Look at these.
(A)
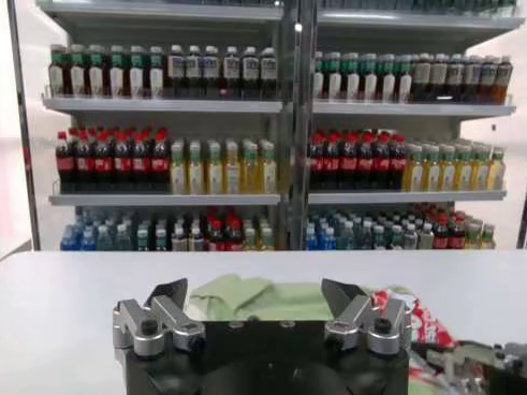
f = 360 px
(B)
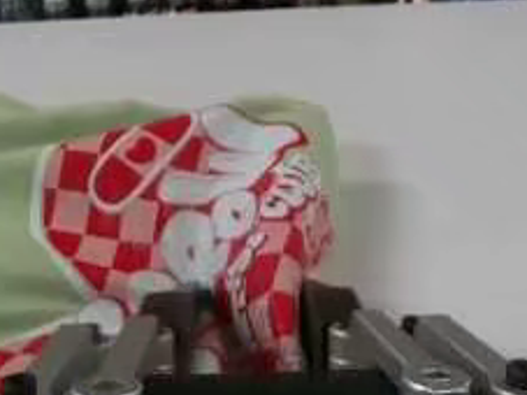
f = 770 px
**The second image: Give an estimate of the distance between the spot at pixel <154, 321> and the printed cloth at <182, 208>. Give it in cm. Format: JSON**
{"value_cm": 5.0}

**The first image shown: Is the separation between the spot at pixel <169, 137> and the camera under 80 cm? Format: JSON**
{"value": false}

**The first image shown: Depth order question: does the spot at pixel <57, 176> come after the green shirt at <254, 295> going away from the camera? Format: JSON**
{"value": true}

